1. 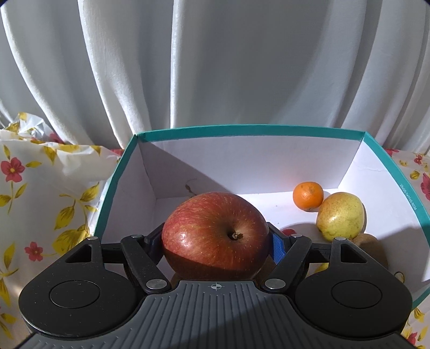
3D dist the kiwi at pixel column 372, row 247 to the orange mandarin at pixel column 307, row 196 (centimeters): 10.6
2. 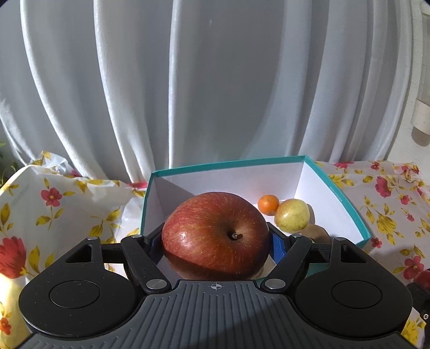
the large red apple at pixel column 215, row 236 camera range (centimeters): 9.8
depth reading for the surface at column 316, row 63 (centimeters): 36.2
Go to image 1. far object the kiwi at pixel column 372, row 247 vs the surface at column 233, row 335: kiwi at pixel column 372, row 247
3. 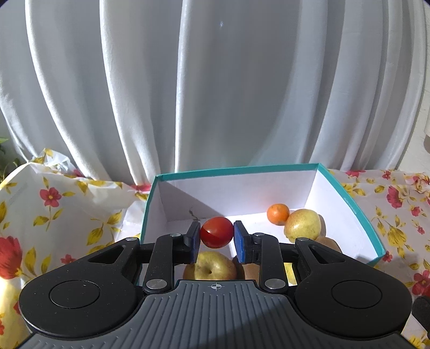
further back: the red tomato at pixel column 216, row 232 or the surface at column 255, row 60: surface at column 255, row 60
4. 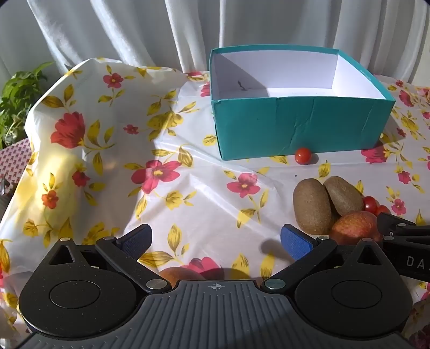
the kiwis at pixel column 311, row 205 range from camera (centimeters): 21.0
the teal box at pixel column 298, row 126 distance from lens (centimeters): 25.2
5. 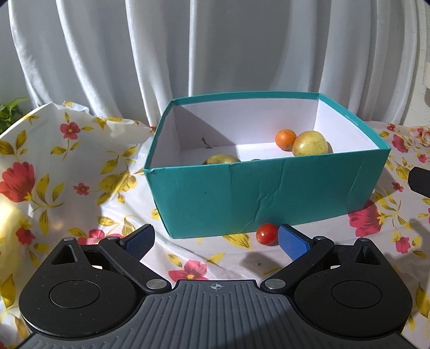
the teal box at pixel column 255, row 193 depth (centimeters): 19.2
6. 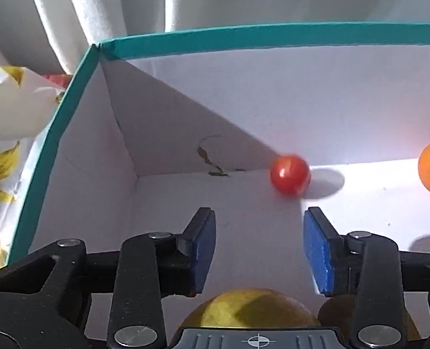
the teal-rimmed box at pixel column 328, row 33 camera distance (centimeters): 19.3
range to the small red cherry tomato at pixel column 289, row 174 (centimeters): 24.6
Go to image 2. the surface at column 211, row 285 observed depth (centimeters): 6.1
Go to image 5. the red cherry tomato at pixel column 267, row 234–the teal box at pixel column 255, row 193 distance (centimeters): 5.5
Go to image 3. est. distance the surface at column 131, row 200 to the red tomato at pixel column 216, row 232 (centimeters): 30.3
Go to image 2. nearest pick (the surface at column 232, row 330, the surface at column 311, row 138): surface at column 232, row 330
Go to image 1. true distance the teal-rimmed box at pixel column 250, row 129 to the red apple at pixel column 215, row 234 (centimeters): 13.4
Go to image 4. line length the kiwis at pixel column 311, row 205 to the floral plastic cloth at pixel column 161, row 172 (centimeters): 22.5
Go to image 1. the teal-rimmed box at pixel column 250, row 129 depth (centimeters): 20.2
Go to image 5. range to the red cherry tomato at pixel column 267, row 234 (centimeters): 21.4
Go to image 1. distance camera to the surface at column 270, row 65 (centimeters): 26.4
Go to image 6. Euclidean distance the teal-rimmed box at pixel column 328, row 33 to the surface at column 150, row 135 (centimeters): 12.0
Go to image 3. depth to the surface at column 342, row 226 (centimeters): 26.4
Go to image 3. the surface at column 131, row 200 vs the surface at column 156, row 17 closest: surface at column 156, row 17
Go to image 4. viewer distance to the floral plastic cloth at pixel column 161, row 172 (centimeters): 31.3
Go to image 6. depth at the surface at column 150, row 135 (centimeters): 24.9
